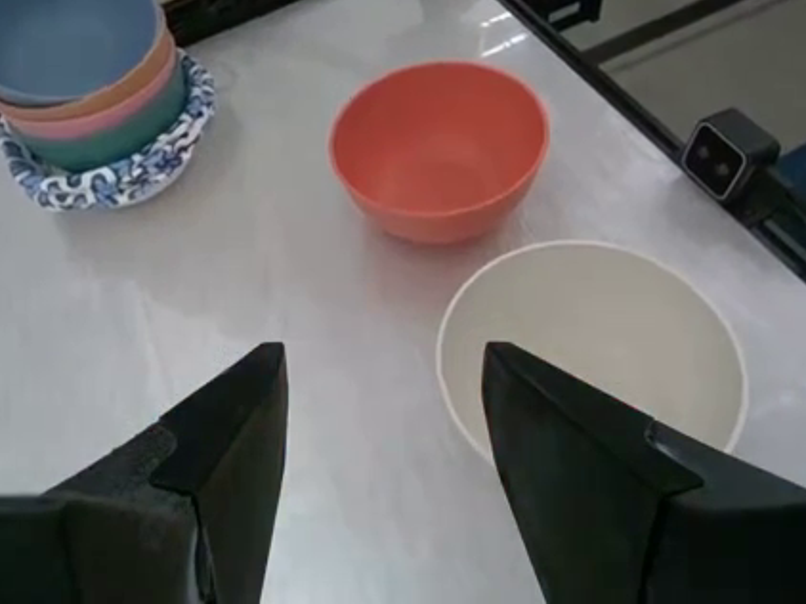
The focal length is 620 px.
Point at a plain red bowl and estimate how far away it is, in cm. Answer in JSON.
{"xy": [442, 132], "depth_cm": 50.0}
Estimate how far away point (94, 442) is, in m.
0.42
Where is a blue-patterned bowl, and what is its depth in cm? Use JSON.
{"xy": [127, 182], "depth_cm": 48.6}
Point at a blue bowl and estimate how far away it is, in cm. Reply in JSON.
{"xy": [50, 2], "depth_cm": 49.7}
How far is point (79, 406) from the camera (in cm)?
44.5
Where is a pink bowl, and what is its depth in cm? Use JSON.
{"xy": [67, 129], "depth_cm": 46.5}
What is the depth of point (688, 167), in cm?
45.0
